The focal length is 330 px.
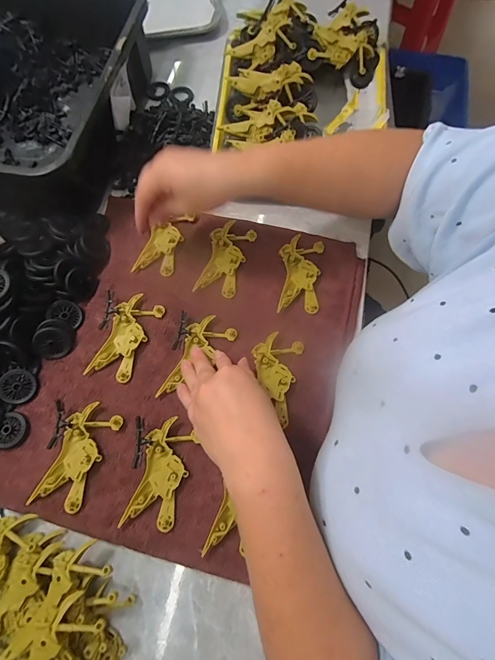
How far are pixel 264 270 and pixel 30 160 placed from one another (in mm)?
392

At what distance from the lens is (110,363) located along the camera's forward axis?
0.376 m

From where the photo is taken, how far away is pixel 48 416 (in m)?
0.359

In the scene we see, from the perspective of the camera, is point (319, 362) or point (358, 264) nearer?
point (319, 362)

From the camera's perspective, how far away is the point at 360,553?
0.225 meters

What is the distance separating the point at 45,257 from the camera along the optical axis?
0.385 m

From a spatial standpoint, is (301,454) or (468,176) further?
(301,454)

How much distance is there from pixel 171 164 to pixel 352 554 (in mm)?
356

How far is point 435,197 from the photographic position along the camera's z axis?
1.017 ft

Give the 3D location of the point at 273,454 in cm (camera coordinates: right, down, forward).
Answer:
(2.0, 9.4, 24.9)

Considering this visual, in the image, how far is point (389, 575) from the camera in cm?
20.3

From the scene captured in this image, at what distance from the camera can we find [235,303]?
40.3 cm

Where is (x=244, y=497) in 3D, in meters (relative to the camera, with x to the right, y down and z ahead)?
(-0.002, 0.122, 0.241)

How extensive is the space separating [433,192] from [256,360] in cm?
23.7

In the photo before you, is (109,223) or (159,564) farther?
(109,223)

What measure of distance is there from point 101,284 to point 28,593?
312 millimetres

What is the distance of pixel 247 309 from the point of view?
0.400 metres

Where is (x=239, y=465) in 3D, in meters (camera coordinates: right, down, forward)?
(-0.006, 0.100, 0.245)

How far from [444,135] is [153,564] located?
50.0 centimetres

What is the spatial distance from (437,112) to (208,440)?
184.5 centimetres

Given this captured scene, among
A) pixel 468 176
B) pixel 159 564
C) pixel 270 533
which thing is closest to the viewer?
pixel 270 533

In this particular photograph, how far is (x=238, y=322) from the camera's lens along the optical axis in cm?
39.4

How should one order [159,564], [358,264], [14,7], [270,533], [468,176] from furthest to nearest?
[14,7] → [358,264] → [159,564] → [468,176] → [270,533]
